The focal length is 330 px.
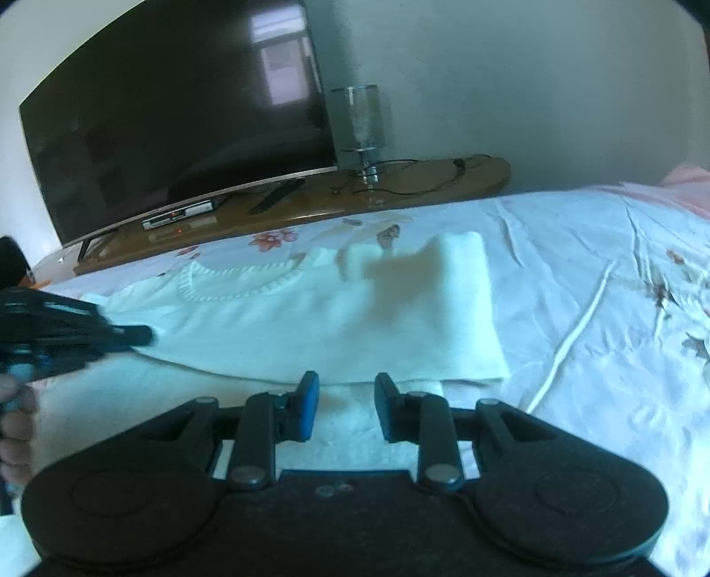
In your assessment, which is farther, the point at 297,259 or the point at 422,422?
the point at 297,259

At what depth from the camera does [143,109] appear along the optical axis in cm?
69.1

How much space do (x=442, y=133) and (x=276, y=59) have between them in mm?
563

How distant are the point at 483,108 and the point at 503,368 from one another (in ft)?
3.281

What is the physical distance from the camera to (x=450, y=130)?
35.66 inches

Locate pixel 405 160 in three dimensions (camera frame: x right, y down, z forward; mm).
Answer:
(197, -447, 973)

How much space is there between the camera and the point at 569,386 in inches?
6.02

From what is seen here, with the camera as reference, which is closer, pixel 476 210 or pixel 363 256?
pixel 363 256

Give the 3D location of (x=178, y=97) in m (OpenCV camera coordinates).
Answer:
(-0.449, -0.548, 0.680)

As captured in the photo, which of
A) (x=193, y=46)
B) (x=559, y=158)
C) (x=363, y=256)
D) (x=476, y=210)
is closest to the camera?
(x=363, y=256)

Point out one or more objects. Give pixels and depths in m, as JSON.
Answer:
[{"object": "white sweater", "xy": [337, 319], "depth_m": 0.239}, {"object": "bed", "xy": [598, 283], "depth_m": 0.218}]

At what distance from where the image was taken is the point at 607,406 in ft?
0.436

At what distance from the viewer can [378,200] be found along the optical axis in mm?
715

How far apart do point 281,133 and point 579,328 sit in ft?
2.568

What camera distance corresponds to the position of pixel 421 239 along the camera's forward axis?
332 mm

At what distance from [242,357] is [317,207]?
0.583 metres

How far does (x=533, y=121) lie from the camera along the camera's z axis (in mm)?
834

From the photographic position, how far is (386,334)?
21.0 centimetres
